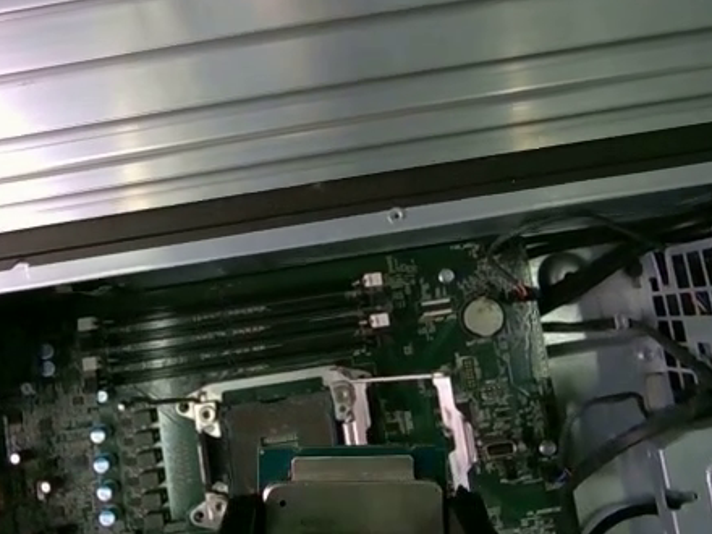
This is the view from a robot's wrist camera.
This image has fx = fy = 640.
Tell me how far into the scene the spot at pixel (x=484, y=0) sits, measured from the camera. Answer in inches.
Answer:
15.3 inches.
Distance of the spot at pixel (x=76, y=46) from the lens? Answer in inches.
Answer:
14.9 inches.
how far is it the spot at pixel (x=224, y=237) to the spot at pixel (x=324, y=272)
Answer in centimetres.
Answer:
15.0 centimetres.
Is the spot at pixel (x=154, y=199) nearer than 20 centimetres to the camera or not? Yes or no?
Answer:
No.
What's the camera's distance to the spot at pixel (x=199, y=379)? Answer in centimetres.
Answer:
33.2 centimetres.
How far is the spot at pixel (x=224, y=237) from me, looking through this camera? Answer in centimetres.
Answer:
19.1 centimetres.
